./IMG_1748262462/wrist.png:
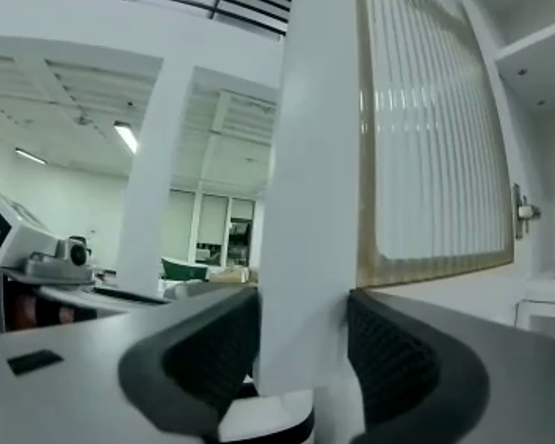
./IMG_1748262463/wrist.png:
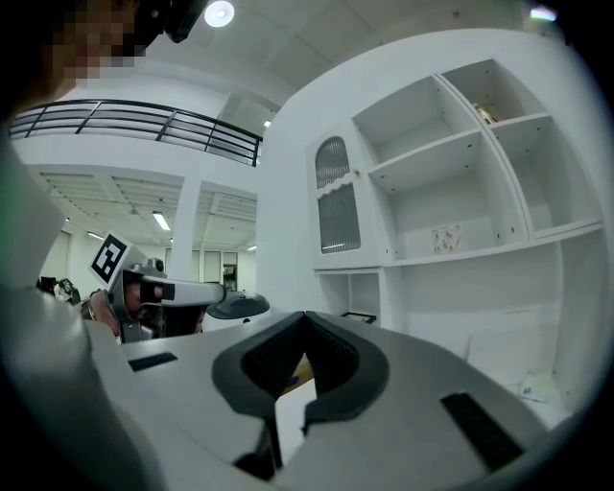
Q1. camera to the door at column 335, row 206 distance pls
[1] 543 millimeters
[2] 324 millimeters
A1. [1]

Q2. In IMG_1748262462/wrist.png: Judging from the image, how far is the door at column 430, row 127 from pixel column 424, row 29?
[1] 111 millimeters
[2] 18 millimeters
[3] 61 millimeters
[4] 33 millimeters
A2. [1]

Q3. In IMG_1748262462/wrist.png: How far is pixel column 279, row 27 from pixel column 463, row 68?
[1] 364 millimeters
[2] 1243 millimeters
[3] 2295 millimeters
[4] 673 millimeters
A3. [3]

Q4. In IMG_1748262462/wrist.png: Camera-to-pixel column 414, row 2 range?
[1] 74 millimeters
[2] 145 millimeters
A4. [2]

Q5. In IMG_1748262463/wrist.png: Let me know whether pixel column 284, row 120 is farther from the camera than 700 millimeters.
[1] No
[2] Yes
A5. [2]

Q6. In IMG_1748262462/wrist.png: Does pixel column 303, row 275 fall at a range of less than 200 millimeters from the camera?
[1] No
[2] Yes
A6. [2]

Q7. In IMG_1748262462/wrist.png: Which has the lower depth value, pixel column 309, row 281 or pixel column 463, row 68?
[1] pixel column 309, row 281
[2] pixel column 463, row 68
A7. [1]

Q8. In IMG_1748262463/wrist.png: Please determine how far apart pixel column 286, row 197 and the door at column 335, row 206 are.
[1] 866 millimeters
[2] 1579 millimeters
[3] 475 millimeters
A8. [1]

